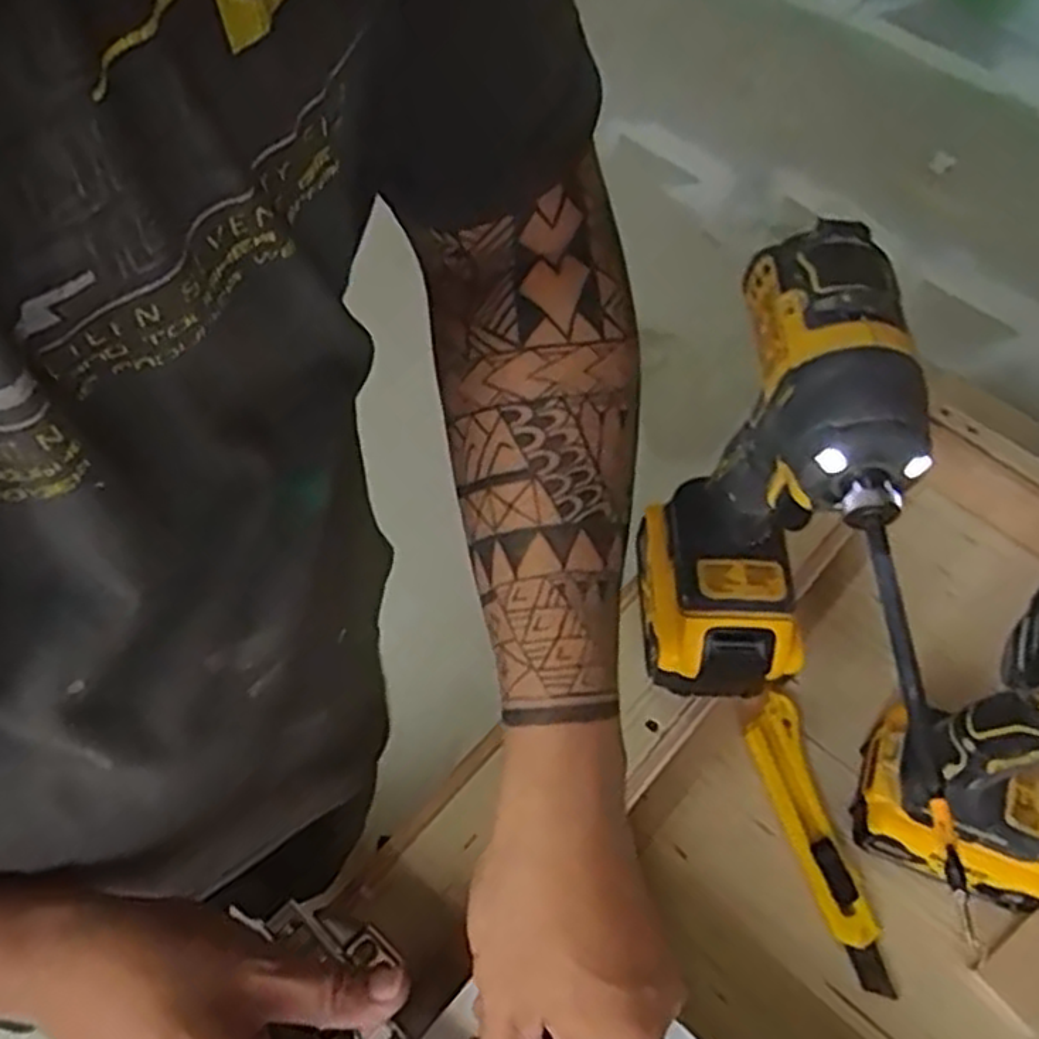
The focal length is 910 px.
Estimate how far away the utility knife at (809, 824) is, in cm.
53.5
